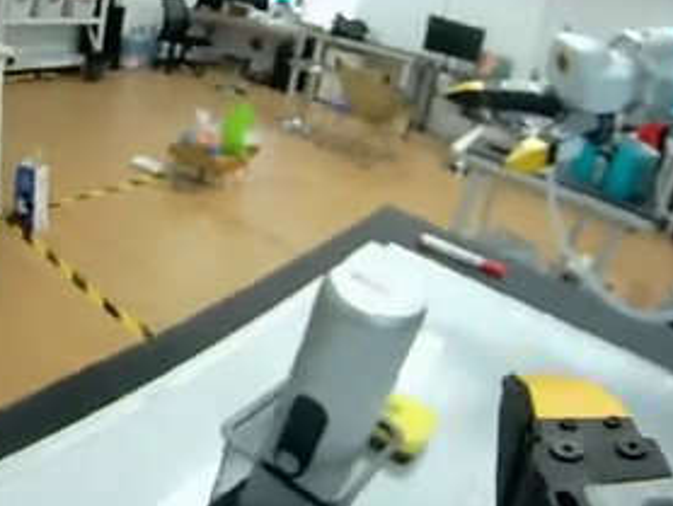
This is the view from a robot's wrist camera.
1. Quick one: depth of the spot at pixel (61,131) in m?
2.86
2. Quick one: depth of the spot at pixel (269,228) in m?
2.47
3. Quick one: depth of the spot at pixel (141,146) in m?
2.99
